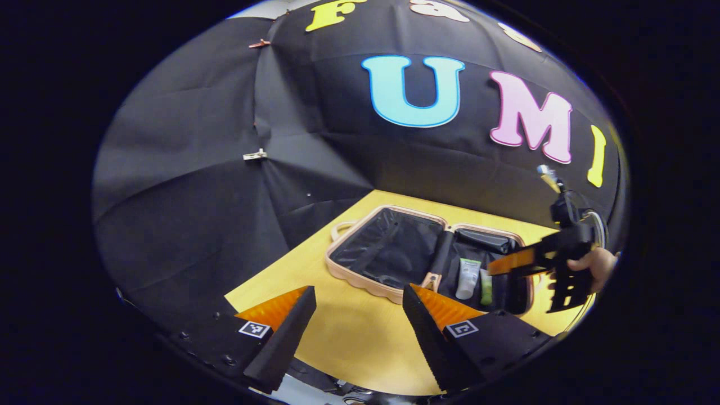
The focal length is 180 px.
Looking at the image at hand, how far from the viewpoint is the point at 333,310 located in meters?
0.311

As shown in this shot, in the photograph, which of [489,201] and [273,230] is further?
[273,230]

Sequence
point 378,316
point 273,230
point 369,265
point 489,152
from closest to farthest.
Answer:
1. point 378,316
2. point 369,265
3. point 489,152
4. point 273,230

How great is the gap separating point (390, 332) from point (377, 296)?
3.90 inches

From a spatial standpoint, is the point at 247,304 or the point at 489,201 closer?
the point at 247,304

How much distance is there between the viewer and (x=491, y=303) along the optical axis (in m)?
0.261

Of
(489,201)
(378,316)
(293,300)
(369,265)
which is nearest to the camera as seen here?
(293,300)

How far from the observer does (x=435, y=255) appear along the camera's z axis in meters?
0.370

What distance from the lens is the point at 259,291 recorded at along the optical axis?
340 mm

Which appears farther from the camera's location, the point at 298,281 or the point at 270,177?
the point at 270,177

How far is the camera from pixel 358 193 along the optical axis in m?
0.884

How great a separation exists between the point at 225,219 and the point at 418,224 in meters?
0.697

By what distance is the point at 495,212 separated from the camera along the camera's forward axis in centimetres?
60.5

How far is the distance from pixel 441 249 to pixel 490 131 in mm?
456

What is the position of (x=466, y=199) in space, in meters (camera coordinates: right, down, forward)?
(0.435, -0.027, 0.644)

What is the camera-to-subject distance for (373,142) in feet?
2.144

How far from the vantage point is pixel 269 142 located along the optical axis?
0.631 meters

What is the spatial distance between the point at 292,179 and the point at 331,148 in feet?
0.771

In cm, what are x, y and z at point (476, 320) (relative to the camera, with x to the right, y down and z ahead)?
(6.6, 7.4, 6.5)

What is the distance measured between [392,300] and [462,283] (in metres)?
0.166

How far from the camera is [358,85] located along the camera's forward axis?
19.98 inches

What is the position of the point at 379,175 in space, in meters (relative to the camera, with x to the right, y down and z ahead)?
(0.086, -0.151, 0.781)

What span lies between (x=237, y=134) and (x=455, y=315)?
2.563 feet
